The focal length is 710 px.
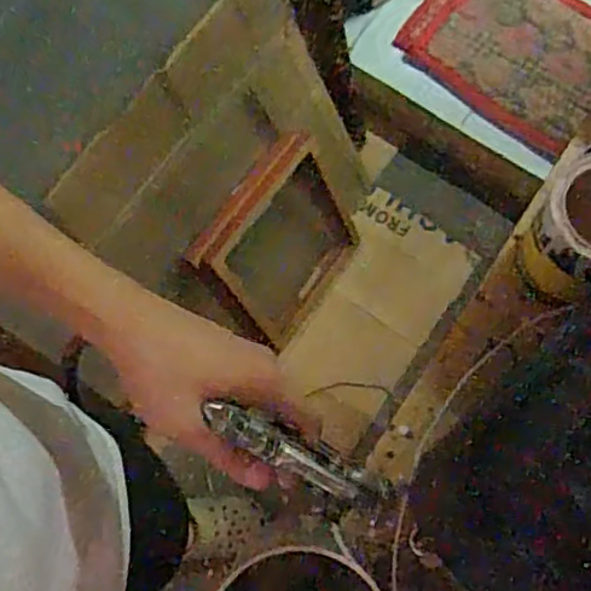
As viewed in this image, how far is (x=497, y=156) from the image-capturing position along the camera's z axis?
1444 millimetres

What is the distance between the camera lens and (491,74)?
148.7 centimetres

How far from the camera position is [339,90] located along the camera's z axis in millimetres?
1432

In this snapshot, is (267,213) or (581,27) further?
(581,27)

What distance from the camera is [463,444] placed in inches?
25.73

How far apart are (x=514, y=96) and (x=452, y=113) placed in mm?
131

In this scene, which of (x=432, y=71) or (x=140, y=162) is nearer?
(x=140, y=162)

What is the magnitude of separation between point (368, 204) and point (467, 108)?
0.28 metres

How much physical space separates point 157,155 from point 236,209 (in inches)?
7.13

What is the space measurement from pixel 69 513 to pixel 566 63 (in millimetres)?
1381

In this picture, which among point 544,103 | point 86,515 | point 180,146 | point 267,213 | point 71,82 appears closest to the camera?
point 86,515

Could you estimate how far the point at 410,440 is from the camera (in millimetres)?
664

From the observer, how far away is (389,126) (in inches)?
58.56

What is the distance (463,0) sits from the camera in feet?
5.00

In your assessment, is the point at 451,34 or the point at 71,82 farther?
the point at 451,34

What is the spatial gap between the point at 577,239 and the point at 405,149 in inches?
36.91

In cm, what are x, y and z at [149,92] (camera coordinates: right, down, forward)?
(-20.3, -28.5, 102.1)

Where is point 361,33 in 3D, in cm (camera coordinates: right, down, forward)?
(14.7, -57.1, 156.2)

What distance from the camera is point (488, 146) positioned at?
144.8 centimetres

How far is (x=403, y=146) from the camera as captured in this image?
148.9 cm

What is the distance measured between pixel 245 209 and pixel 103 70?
34.0cm

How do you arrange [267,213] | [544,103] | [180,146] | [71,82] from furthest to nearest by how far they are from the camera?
1. [544,103]
2. [267,213]
3. [180,146]
4. [71,82]

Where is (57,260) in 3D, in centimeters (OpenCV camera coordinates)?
(-12.7, -1.9, 38.9)
